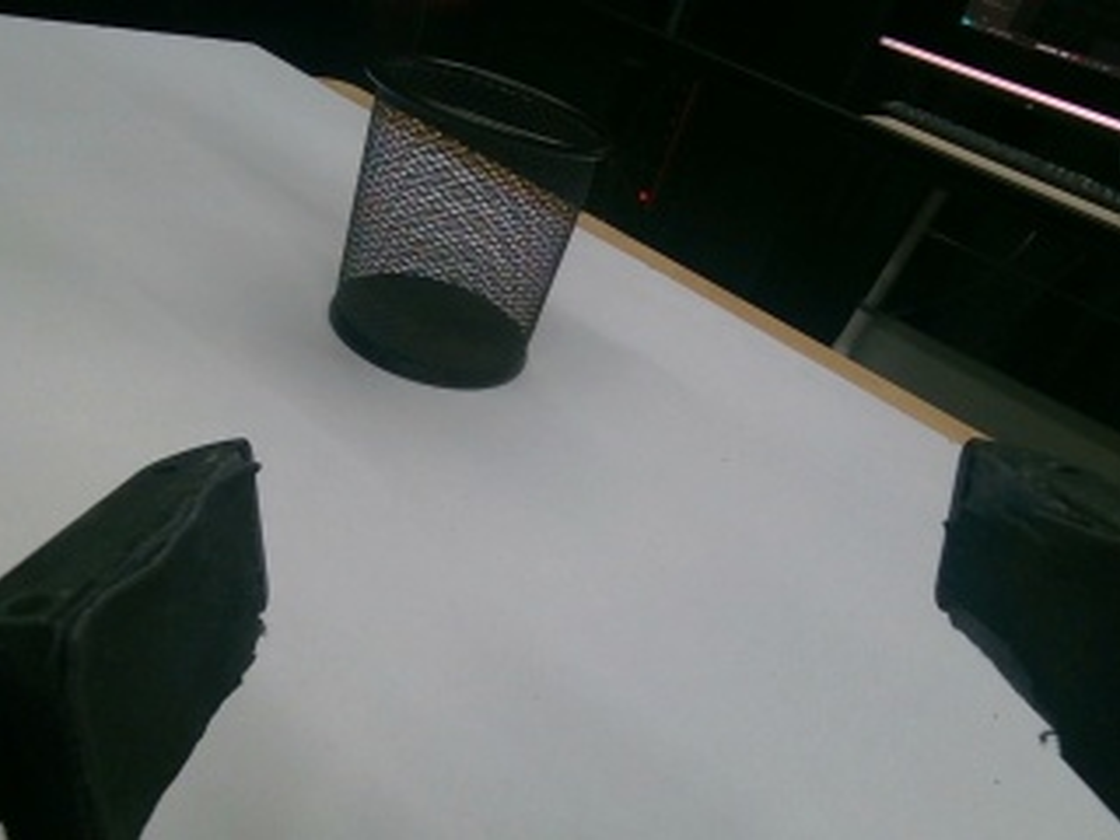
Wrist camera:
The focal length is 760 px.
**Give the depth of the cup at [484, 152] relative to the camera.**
242 mm

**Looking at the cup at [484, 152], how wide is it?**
75 mm

